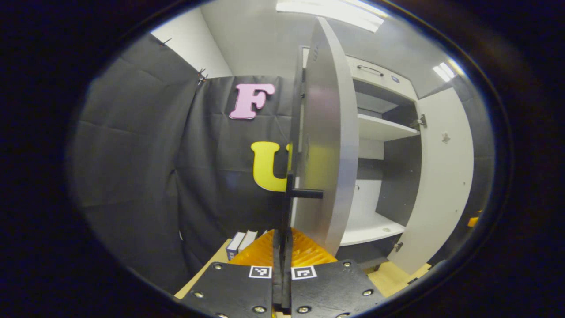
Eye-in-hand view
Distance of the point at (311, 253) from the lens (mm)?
80 mm
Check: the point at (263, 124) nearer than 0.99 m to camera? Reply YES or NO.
YES
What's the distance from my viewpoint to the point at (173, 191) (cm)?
55.7 cm
